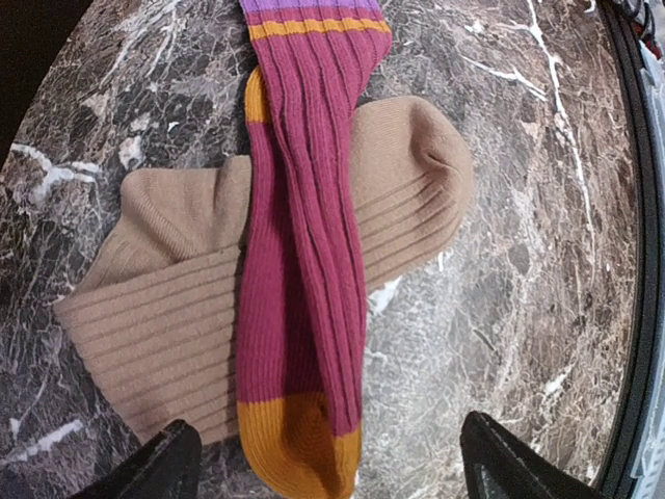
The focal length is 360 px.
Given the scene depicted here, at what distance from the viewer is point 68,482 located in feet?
0.37

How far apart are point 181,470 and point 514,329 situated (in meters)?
0.17

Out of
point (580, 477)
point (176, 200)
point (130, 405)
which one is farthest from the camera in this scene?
point (580, 477)

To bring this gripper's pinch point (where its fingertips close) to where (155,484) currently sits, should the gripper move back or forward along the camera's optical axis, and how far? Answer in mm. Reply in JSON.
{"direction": "back", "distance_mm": 27}

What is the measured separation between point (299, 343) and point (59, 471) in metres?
0.14

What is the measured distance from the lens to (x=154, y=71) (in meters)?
0.15

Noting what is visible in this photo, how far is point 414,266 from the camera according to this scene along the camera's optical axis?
156mm

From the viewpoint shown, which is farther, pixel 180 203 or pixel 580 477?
pixel 580 477

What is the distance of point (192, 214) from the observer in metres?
0.14

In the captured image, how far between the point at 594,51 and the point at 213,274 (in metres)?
0.37

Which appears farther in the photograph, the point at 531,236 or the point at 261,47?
the point at 531,236

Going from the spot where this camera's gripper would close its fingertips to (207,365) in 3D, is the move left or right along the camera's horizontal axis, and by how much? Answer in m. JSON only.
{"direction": "left", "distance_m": 0.047}

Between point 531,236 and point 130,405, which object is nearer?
point 130,405

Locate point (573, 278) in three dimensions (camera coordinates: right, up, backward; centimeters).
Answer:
(15.1, -1.7, -17.9)

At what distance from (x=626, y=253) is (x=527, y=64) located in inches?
6.03

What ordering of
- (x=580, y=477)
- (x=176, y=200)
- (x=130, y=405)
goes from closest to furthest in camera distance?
(x=130, y=405) → (x=176, y=200) → (x=580, y=477)

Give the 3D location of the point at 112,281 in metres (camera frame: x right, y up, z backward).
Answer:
(-0.084, -0.012, -0.124)

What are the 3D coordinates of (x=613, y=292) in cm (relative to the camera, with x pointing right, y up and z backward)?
(19.9, -2.9, -18.7)

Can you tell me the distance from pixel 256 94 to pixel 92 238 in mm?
96

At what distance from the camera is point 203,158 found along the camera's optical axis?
14.7cm

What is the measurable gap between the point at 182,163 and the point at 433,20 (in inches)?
6.89

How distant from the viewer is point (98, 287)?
12.2 centimetres

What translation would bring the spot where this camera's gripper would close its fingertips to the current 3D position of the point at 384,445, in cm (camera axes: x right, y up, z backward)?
(2.5, -3.5, -5.2)

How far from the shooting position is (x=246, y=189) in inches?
5.64

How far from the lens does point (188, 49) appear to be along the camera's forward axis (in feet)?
0.50

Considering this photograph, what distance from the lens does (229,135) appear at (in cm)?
15.0

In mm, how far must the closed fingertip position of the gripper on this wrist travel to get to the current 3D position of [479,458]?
42
